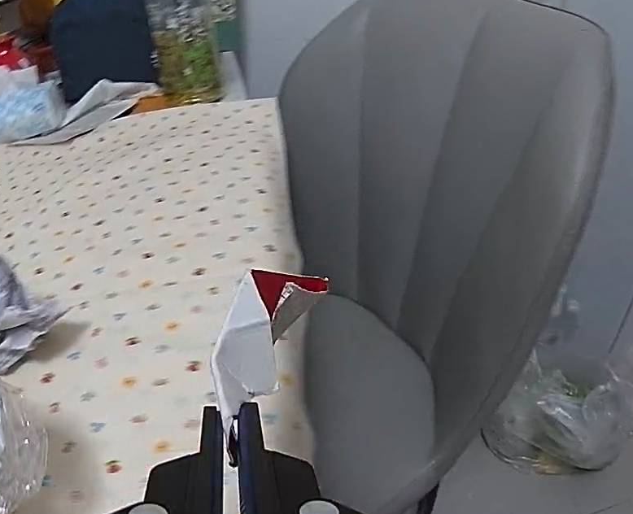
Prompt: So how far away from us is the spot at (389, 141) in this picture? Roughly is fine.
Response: 25 inches.

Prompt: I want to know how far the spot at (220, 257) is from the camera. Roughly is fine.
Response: 14 inches.

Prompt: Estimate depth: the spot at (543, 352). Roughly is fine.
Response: 38 inches.

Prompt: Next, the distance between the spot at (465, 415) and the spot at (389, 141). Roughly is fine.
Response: 14 inches.

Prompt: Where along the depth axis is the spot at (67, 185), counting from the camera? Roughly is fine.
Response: 18 inches.

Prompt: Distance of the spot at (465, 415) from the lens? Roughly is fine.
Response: 20 inches.

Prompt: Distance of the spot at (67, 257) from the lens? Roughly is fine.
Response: 14 inches.

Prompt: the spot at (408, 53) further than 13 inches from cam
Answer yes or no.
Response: Yes.

